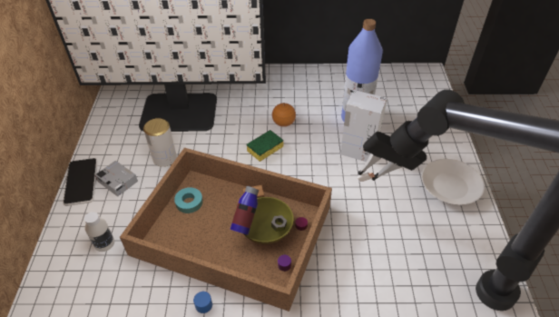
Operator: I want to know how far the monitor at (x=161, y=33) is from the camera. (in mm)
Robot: Around 1246 millimeters.
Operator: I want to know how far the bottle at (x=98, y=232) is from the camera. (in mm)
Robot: Around 1053 millimeters.
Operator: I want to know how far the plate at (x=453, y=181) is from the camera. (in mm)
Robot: Around 1239 millimeters.
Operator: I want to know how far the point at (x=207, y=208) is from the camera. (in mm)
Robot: Around 1185 millimeters.
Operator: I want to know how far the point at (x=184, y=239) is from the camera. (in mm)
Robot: Around 1121 millimeters.
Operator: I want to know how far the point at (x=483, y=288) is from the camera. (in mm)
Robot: Around 989 millimeters.
